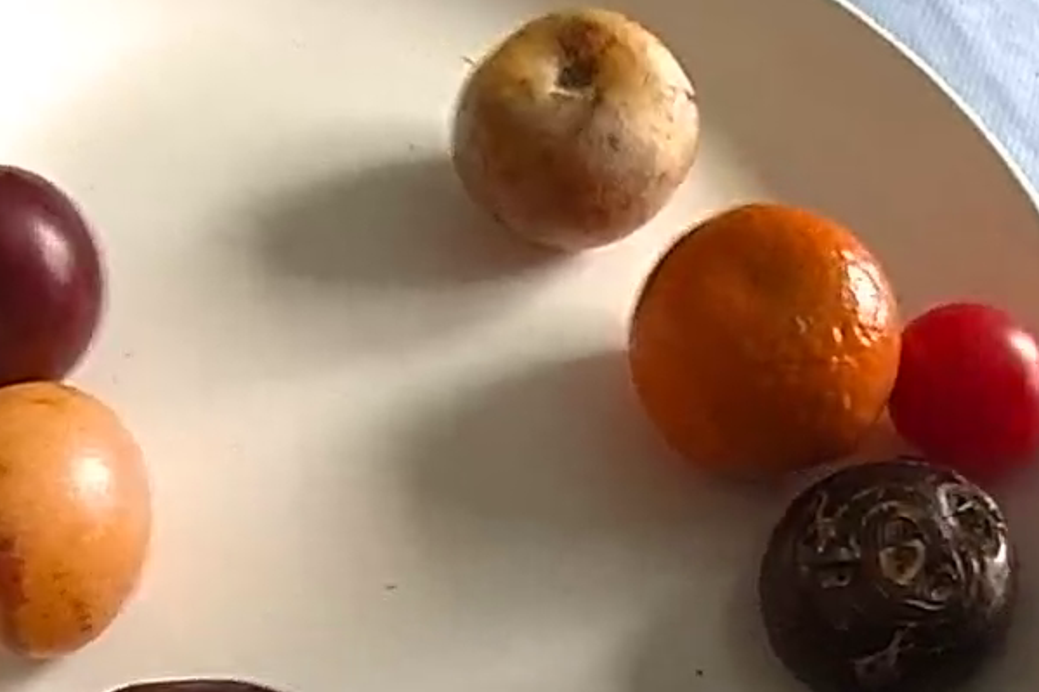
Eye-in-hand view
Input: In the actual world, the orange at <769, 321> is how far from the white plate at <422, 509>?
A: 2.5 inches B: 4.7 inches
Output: A
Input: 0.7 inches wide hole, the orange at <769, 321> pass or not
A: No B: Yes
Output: A
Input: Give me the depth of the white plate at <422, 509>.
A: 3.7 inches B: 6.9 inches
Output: B
